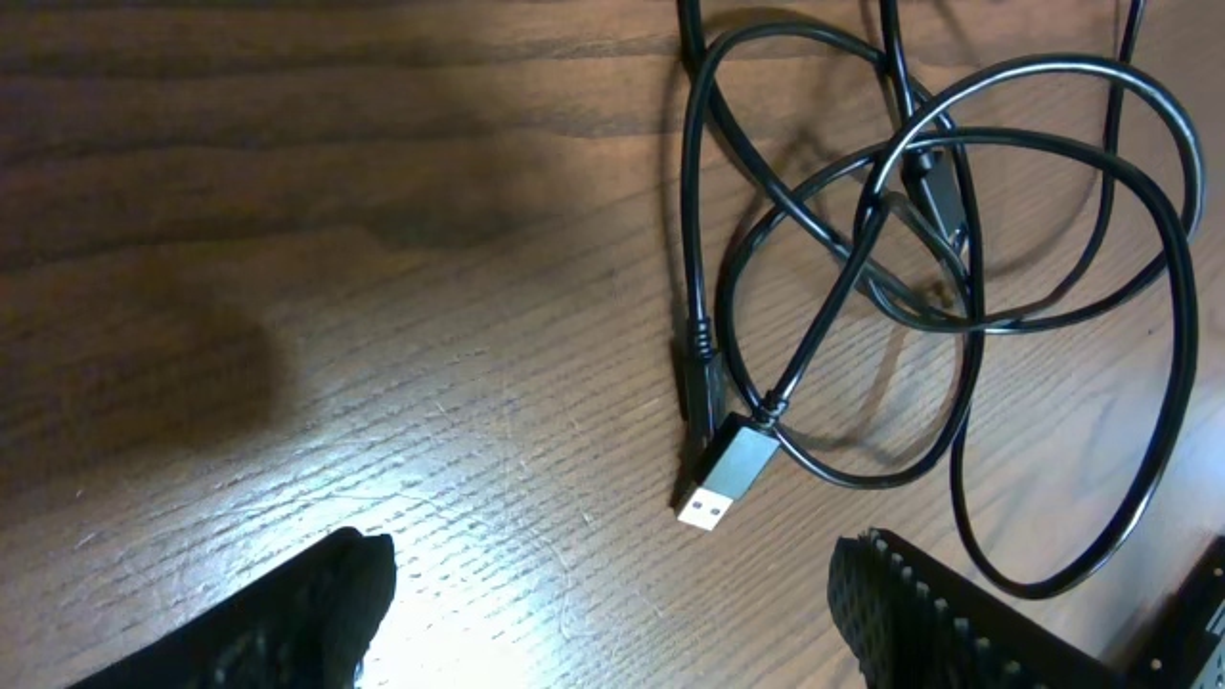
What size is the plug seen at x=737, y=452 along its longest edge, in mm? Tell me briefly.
The longest measurement of the plug seen at x=737, y=452 is around 33 mm.
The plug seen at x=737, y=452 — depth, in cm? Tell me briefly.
Measured from the camera, the plug seen at x=737, y=452 is 16.6 cm away.
